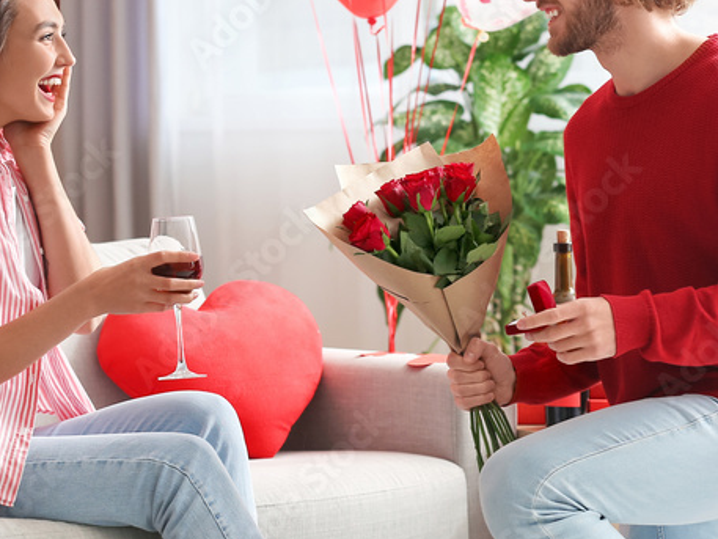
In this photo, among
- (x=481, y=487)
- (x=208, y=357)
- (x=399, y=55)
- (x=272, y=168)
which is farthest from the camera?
(x=272, y=168)

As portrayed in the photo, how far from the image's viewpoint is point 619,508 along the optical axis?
2077mm

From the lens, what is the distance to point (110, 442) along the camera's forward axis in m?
2.19

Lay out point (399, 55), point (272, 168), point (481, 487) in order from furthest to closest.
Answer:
point (272, 168) → point (399, 55) → point (481, 487)

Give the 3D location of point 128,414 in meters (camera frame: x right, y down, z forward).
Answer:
(-0.33, 0.20, 2.34)

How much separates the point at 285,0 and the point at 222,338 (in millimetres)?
2655

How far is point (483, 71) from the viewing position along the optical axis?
13.9ft

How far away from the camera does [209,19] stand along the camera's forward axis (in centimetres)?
544

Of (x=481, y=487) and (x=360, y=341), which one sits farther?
(x=360, y=341)

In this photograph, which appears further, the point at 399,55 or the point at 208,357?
the point at 399,55

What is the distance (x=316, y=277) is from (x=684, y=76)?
3.14m

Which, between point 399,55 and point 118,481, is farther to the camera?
point 399,55

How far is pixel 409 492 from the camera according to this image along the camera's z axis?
2561mm

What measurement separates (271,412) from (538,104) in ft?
5.57

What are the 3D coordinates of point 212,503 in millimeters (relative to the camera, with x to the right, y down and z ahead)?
(-190, 304, 2142)

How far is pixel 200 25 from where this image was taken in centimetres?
547

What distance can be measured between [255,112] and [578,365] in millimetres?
3190

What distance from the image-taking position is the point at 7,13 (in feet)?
7.40

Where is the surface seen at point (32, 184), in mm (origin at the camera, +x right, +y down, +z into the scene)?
(-469, -122, 2377)

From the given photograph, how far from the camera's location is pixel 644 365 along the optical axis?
7.16 feet

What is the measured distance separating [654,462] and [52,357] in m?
0.88

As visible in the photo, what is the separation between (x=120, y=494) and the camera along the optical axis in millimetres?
2165

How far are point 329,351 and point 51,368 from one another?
2.22 feet
